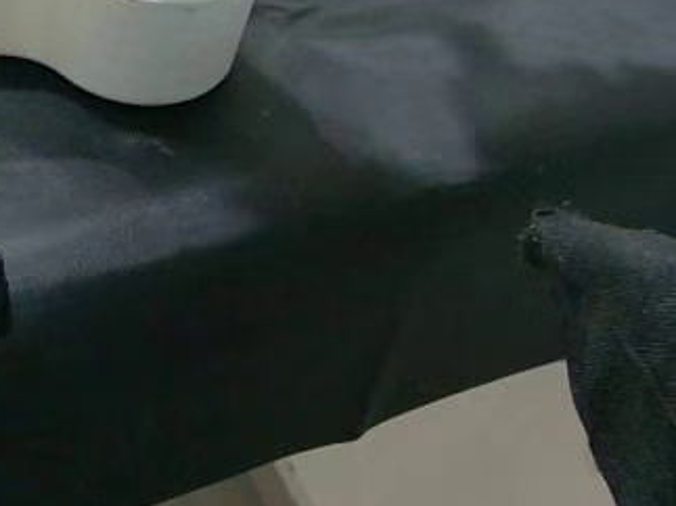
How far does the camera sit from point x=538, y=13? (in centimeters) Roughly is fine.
About 31 cm from the camera.
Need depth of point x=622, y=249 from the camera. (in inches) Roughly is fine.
Estimated at 4 in.
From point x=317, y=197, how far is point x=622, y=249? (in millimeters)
About 135 mm apart.
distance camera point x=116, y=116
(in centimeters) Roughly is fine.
About 22 cm from the camera.
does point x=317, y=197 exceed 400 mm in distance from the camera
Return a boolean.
false
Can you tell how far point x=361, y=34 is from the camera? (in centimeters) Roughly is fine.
27 cm, roughly.
